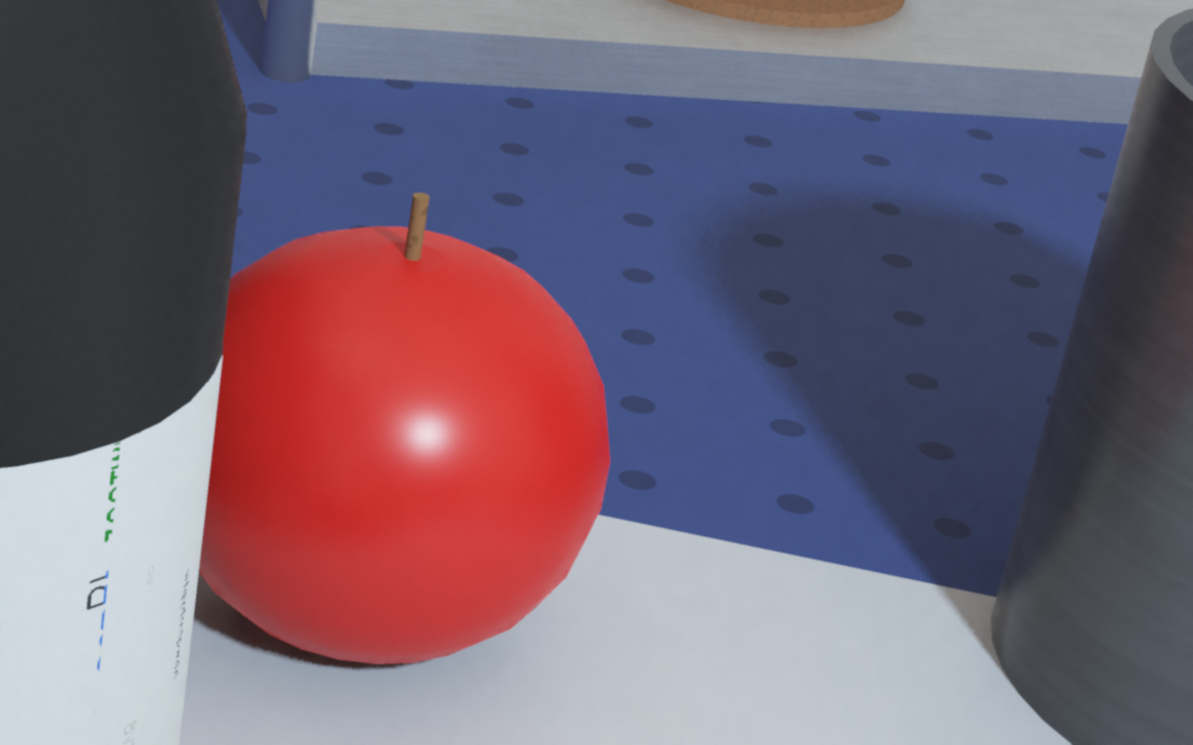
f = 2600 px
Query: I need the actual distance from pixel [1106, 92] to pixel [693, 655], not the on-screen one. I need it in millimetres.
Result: 309
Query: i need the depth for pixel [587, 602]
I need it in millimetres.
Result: 438
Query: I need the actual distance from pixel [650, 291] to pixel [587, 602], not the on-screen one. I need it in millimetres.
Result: 127
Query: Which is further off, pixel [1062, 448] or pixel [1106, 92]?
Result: pixel [1106, 92]
